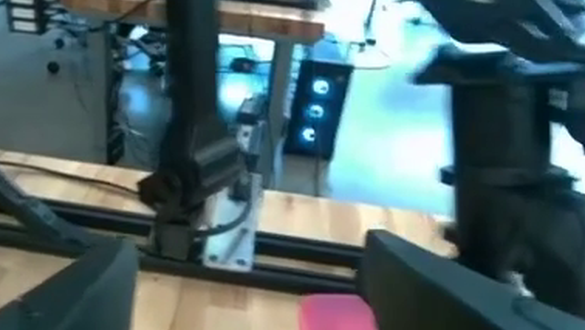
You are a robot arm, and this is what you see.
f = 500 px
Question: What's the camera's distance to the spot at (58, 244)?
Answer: It's 52.2 centimetres away.

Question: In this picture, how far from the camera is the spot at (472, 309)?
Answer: Estimated at 7.5 centimetres.

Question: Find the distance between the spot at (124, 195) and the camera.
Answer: 63.8 centimetres, roughly.

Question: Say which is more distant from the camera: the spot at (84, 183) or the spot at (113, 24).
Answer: The spot at (113, 24) lies farther out.

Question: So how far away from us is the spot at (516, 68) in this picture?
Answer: The depth is 29.6 centimetres.

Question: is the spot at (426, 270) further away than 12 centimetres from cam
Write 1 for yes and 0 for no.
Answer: 0

